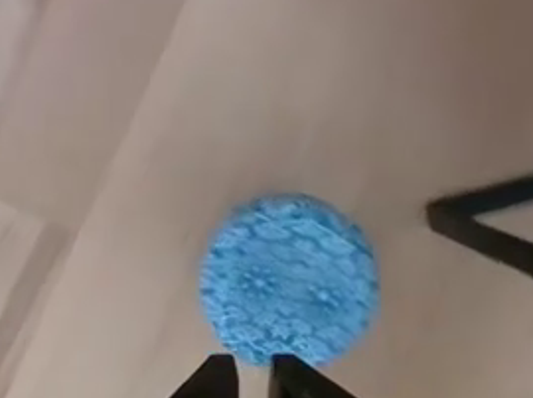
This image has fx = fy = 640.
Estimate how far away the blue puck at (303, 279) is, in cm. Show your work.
True size ≈ 6.1 cm
Opposite edges: (198, 279), (376, 279)
Apparent size = 376 - 198 = 178 px
Distance from the camera = focal length × true size / apparent size = 640 × 6.1 / 178 = 21.9 cm
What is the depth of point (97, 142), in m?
0.25
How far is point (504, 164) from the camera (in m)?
0.25
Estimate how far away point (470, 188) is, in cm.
25.4
